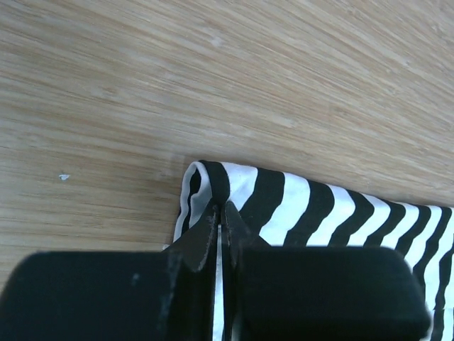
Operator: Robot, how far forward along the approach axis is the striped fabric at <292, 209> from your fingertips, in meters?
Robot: 0.008 meters
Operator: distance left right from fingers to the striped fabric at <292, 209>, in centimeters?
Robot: 4.3 centimeters to the right
